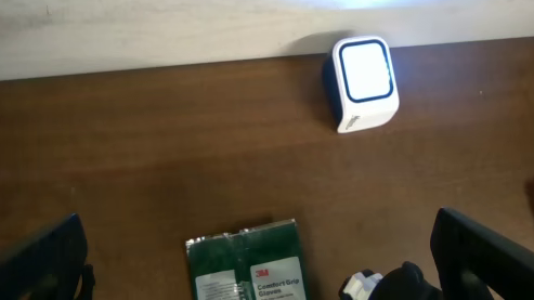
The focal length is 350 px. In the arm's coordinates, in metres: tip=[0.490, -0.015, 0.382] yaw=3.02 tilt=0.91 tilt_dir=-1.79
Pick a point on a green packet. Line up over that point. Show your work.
Green packet: pixel (246, 263)
Going straight down, the gripper lands at: (223, 264)
Offset right in the picture ≈ 0.028 m
Offset up in the picture ≈ 0.002 m
Picture right, in the arm's axes = (cos(yaw), sin(yaw)) = (cos(3.02), sin(3.02)) = (-0.993, 0.121)
Picture up, in the arm's axes = (-sin(yaw), cos(yaw)) = (-0.121, -0.993)
Move = offset right × picture right + offset up × picture up = 0.028 × (-0.993, 0.121) + 0.002 × (-0.121, -0.993) = (-0.028, 0.001) m
Target = tip + move = (0.490, -0.015) + (-0.028, 0.001) = (0.462, -0.014) m
Distance to move = √((-0.028)² + 0.001²) = 0.028 m
Lined up before moving (within 0.02 m)? 0.028 ≥ 0.02, so no
